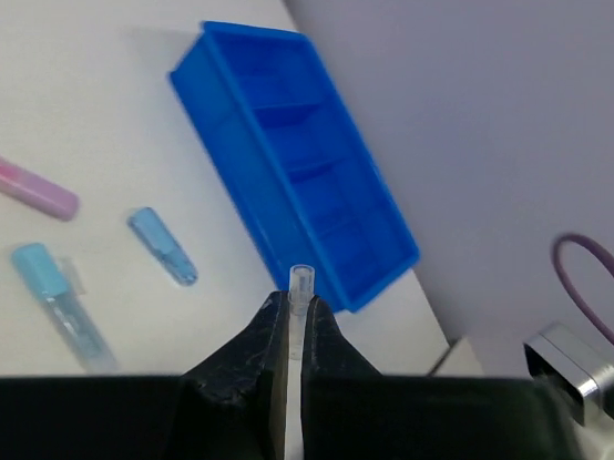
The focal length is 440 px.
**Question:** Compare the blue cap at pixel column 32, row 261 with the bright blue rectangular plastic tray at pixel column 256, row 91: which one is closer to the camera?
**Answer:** blue cap

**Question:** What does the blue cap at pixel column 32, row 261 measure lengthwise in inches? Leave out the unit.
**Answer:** 1.7

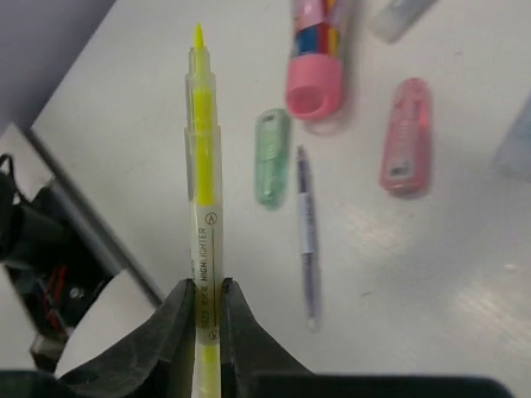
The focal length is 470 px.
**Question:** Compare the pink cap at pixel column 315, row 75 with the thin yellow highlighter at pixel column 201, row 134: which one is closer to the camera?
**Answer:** thin yellow highlighter

